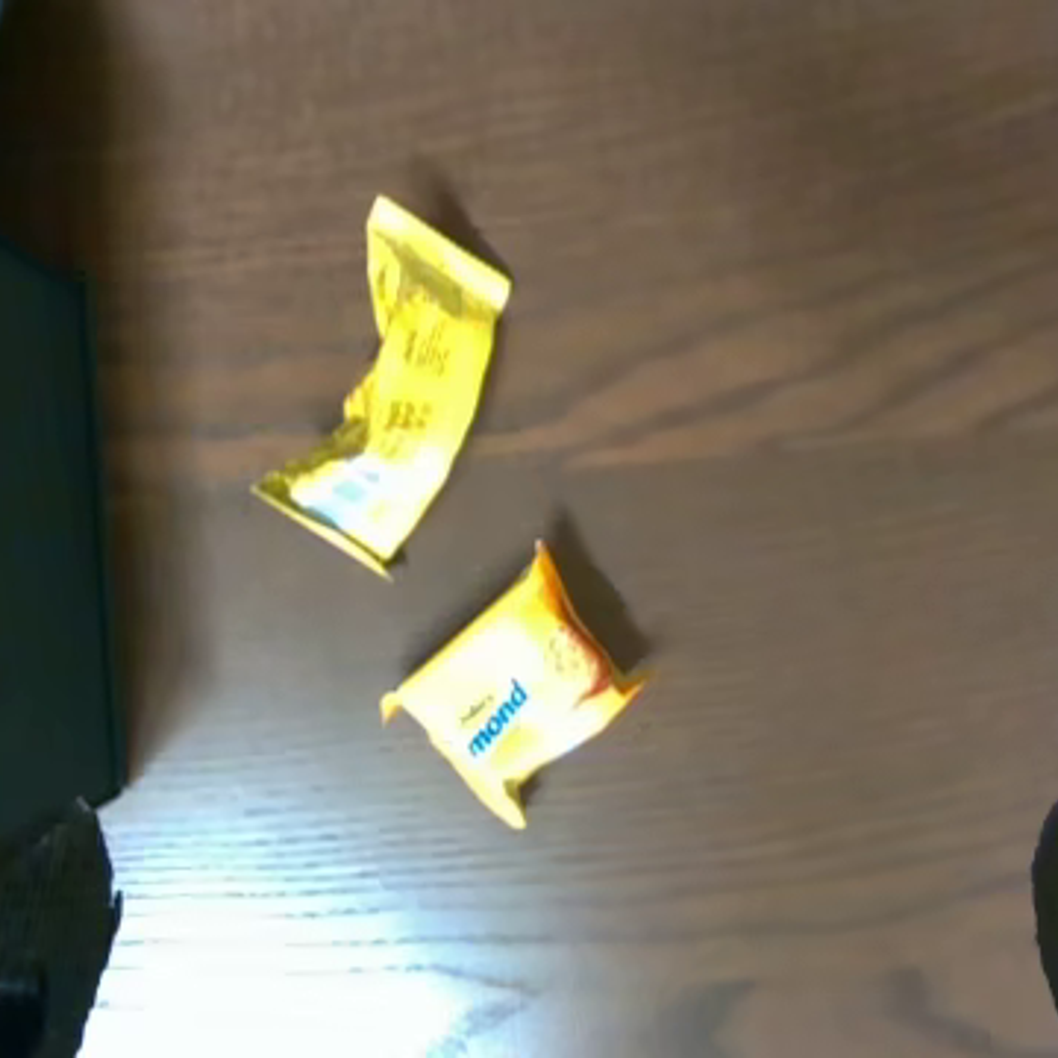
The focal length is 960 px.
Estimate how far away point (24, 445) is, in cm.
29.8
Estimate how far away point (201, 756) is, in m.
0.328
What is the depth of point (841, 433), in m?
0.331
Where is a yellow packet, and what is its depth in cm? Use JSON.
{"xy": [354, 489], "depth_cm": 29.6}
